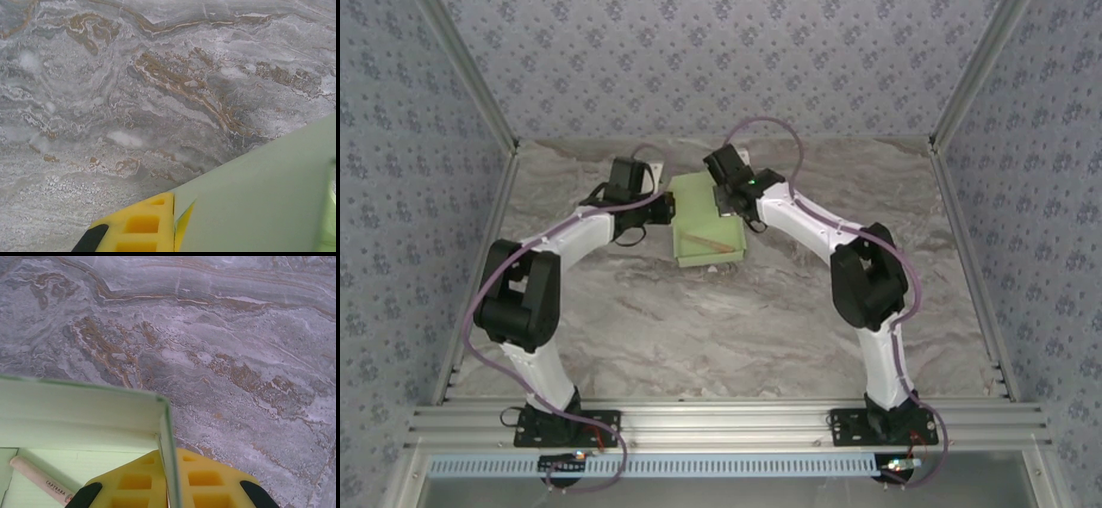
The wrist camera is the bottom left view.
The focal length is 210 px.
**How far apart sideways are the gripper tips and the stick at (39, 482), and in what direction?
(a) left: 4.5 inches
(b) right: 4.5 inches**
(a) left: 4.5 inches

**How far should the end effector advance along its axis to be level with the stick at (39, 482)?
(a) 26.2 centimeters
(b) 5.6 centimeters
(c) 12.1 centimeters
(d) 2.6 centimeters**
(b) 5.6 centimeters

